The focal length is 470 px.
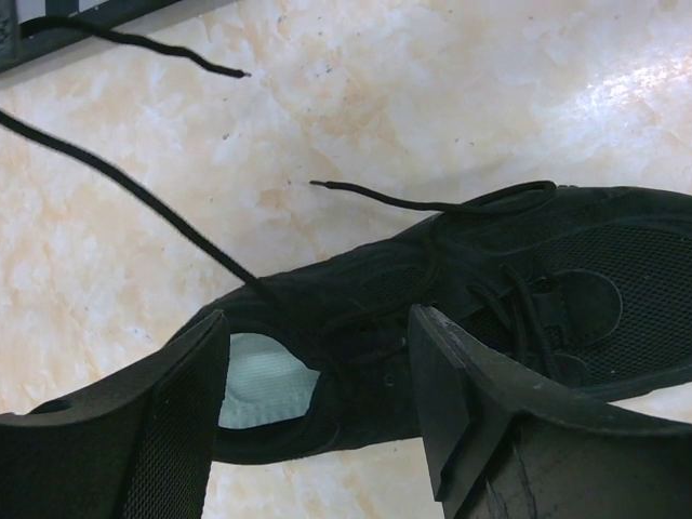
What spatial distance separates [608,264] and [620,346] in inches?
1.18

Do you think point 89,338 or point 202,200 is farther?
point 89,338

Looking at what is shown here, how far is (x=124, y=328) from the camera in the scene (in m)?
0.346

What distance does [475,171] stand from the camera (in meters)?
0.258

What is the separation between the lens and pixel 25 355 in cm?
38.7

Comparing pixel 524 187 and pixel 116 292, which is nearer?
pixel 524 187

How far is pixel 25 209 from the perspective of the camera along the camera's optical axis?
0.390 metres

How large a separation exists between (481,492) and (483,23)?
252mm

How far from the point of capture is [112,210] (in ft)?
1.157

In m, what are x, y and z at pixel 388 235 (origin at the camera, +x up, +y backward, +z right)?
(0.014, -0.274, 0.024)

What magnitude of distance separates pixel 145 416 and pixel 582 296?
157 mm

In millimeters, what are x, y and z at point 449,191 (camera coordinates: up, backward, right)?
(38, -263, 57)

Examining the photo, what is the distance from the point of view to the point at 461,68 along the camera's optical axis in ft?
0.858

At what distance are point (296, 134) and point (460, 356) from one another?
225mm

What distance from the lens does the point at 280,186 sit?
301 mm

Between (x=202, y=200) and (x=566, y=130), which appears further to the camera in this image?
(x=202, y=200)

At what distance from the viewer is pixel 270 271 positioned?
11.89 inches

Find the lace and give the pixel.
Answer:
[77,154]
